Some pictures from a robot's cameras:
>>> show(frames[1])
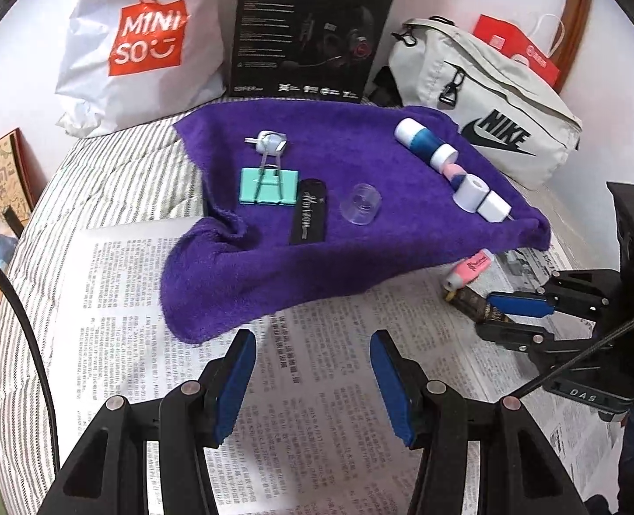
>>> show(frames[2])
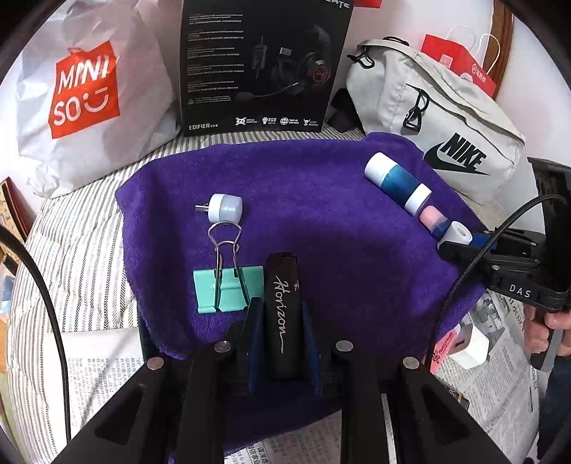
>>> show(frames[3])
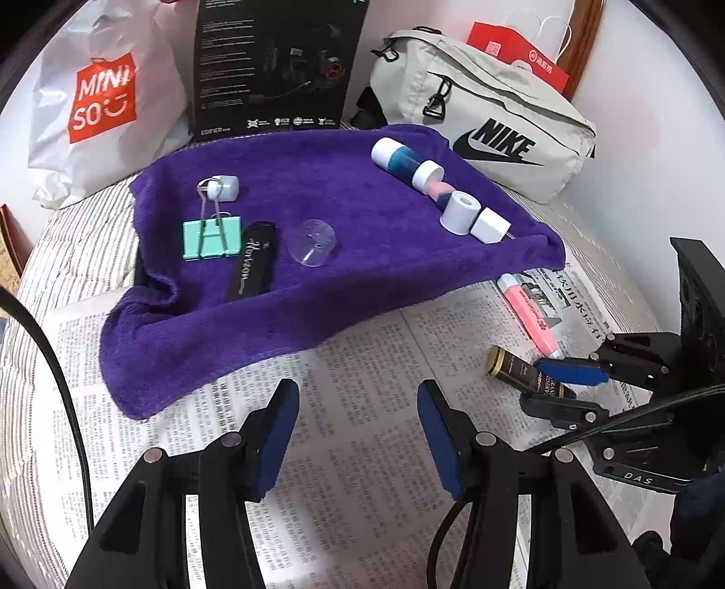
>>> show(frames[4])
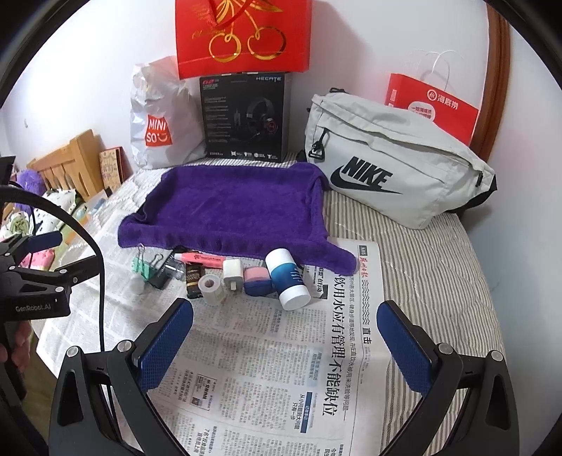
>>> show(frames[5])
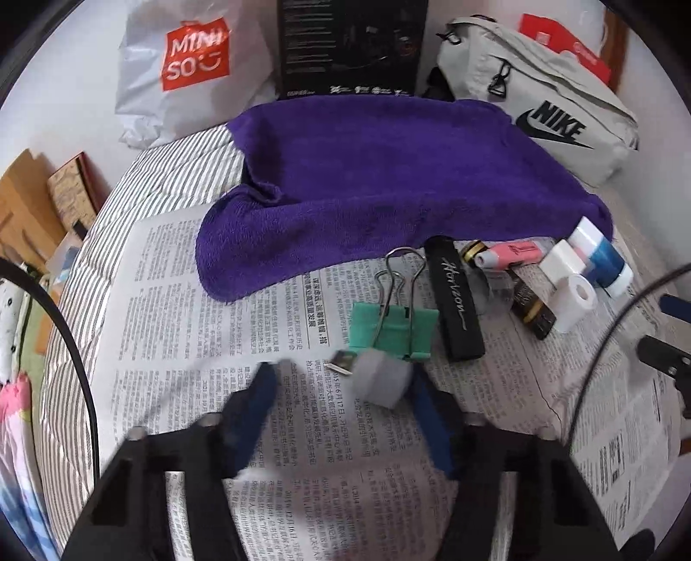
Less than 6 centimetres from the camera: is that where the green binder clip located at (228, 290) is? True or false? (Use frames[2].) false
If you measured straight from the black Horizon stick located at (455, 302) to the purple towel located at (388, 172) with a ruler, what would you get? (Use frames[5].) 12.9 centimetres
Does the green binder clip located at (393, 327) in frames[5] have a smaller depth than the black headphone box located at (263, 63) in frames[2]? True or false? true
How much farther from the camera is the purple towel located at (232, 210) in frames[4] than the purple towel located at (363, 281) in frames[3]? 24.0 centimetres
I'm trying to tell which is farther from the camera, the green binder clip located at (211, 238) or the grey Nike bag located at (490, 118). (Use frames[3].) the grey Nike bag
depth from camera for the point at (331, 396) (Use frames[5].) 11.7 centimetres
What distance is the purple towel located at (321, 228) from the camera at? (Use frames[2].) 18.0 centimetres
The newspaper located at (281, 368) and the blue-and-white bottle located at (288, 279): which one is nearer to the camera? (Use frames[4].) the newspaper
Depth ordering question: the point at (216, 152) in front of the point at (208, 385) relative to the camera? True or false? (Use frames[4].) false
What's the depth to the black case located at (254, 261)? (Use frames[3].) 16.0 centimetres
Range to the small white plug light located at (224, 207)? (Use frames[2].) 15.5 centimetres
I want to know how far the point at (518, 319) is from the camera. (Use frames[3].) 19.9 centimetres
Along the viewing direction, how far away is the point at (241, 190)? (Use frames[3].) 21.7 centimetres
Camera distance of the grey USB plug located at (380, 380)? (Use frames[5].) 10.1 centimetres
